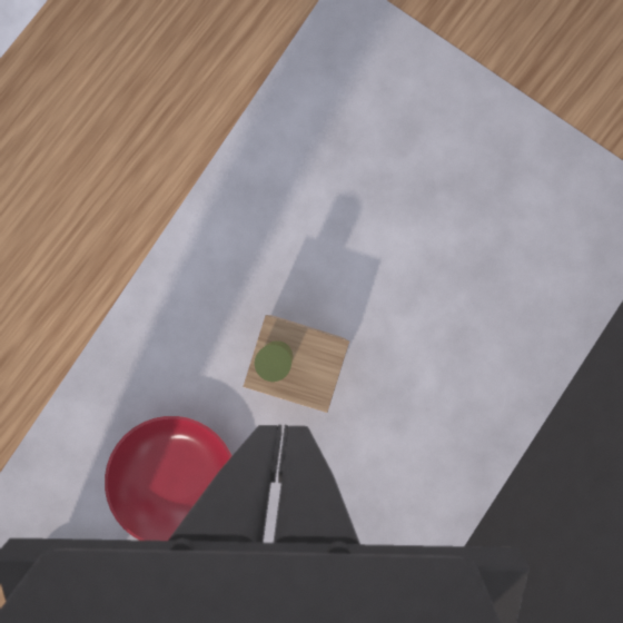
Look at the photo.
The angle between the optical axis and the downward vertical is 1°.
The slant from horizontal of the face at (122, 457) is 49°.
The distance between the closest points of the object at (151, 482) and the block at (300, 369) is 2.3 inches.
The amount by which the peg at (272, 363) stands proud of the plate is 1.8 inches.
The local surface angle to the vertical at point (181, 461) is 90°.
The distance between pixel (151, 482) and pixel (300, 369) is 7.8 inches.
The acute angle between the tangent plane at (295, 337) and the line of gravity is 90°.
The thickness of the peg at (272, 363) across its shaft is 1.1 inches.
